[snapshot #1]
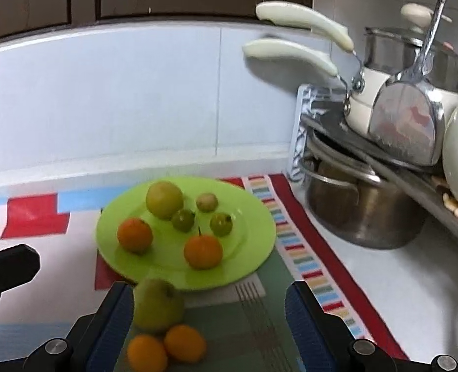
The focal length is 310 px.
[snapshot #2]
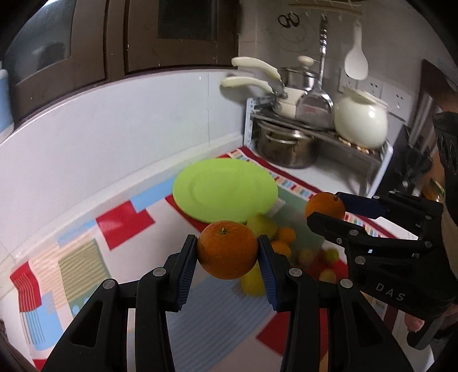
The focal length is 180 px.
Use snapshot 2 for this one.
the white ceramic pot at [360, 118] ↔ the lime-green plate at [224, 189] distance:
347 mm
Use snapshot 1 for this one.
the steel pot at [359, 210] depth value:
356 mm
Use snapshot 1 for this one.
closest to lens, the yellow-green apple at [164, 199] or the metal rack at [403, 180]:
the metal rack
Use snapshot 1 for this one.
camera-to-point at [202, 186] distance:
450 mm
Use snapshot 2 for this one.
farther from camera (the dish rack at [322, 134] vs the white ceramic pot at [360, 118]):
the dish rack
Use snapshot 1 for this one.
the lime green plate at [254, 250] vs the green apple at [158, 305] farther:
the lime green plate
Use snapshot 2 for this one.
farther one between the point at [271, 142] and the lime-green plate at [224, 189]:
the point at [271, 142]
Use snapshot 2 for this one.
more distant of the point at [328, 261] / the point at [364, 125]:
the point at [364, 125]
